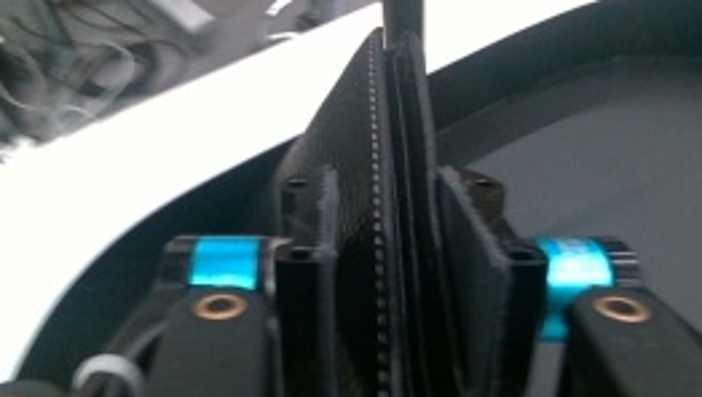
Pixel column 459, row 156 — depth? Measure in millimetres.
216 mm
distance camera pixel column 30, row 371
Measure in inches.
5.9 in
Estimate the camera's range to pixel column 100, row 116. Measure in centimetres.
126.6 cm
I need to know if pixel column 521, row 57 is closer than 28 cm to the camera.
yes
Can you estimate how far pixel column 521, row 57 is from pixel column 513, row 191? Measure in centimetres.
5.2 cm
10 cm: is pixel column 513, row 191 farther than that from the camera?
yes
